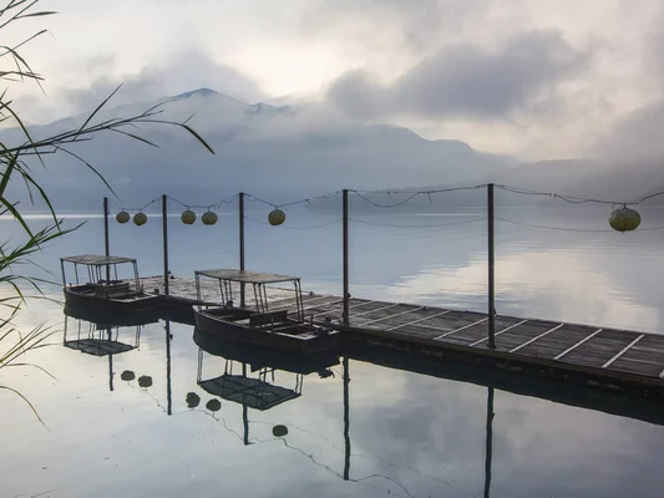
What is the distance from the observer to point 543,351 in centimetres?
1763

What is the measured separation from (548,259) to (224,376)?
5247 centimetres

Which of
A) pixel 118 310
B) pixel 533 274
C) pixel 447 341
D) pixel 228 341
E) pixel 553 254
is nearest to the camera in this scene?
pixel 447 341

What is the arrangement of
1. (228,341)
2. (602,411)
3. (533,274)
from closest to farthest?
(602,411)
(228,341)
(533,274)

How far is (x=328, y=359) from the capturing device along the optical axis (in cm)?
2197

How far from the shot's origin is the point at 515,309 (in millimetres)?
35815

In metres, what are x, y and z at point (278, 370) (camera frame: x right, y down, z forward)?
(-2.08, 4.71, 21.07)

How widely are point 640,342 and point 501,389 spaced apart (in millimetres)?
5012

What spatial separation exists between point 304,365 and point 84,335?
508 inches

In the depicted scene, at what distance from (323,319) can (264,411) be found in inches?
271

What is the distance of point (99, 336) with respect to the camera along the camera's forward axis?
2717 cm

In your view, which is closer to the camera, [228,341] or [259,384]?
[259,384]

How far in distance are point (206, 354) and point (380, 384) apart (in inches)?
328

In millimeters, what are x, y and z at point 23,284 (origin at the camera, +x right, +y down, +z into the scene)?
(-25041, 2882, 43864)

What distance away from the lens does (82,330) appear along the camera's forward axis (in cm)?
2857

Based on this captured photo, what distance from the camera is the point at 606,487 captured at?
12.3 m

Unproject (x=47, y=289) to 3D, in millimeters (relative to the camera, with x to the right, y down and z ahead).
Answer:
(-23250, 3318, 44320)

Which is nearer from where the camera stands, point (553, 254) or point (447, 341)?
point (447, 341)

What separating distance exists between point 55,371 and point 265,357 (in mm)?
8190

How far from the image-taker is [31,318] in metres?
31.0

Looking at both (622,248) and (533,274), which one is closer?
(533,274)

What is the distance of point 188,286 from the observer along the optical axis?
3360 cm

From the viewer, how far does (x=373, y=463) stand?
1371 centimetres
